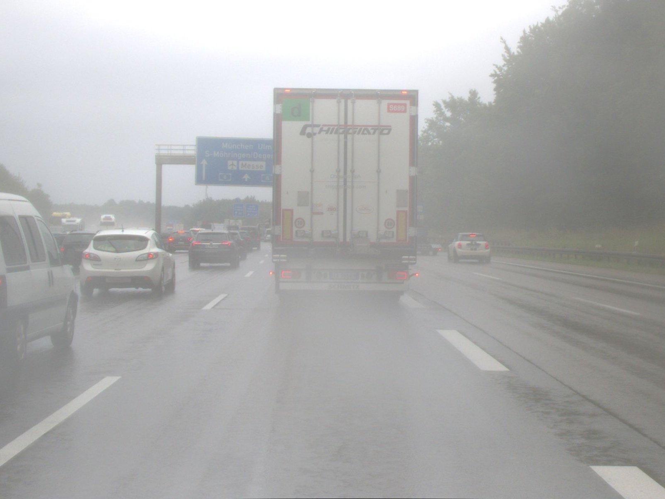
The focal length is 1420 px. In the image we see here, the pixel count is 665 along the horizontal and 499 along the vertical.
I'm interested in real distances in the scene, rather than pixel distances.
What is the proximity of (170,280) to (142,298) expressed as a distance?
2.32 ft

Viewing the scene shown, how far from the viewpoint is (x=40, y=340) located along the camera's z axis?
601 inches

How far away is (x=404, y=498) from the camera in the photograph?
989 inches

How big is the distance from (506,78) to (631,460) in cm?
1632

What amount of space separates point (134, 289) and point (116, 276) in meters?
0.47

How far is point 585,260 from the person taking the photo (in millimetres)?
74189

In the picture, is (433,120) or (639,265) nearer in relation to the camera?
(433,120)

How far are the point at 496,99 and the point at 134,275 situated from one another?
8979mm

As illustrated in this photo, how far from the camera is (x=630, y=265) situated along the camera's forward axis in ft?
210

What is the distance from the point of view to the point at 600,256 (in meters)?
74.6

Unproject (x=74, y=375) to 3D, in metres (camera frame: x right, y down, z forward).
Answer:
(-2.51, 1.22, 13.89)

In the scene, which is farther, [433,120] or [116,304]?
[116,304]

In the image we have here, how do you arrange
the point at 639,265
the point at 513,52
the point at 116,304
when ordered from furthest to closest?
1. the point at 639,265
2. the point at 116,304
3. the point at 513,52

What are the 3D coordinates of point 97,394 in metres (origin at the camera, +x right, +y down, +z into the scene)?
(-2.11, 1.29, 12.81)

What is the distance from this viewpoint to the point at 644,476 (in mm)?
8869

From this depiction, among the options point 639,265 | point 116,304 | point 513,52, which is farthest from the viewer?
point 639,265

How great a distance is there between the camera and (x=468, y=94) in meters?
25.2

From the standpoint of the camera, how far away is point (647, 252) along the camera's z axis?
206ft

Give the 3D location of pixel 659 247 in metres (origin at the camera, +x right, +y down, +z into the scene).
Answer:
(15.23, -0.08, 66.18)

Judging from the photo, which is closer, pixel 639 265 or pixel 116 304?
pixel 116 304

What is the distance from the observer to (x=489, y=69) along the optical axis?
25.0 meters

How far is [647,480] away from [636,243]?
64.7 metres

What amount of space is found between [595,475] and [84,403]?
16.8ft
